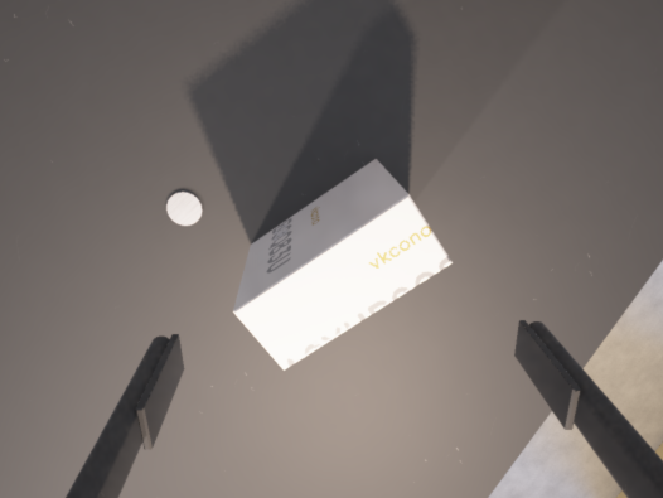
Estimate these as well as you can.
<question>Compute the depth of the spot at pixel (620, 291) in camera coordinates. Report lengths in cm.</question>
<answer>31.6 cm</answer>
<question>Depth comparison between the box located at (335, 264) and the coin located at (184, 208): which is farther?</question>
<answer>the coin</answer>
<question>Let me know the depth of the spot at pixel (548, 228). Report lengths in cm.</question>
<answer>29.8 cm</answer>
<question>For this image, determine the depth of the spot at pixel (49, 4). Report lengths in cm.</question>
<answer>24.1 cm</answer>
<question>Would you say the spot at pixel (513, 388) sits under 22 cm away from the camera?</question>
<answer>no</answer>
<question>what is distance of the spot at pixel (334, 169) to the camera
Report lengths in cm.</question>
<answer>27.7 cm</answer>
